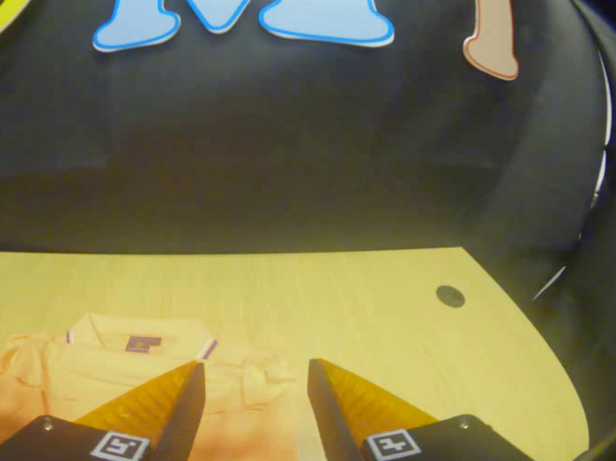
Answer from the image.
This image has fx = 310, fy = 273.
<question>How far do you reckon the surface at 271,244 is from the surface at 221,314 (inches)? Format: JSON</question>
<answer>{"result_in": 6.3}</answer>
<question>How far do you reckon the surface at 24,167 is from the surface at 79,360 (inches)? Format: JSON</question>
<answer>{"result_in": 12.7}</answer>
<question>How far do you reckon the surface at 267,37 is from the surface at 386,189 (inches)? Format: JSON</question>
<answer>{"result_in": 11.7}</answer>
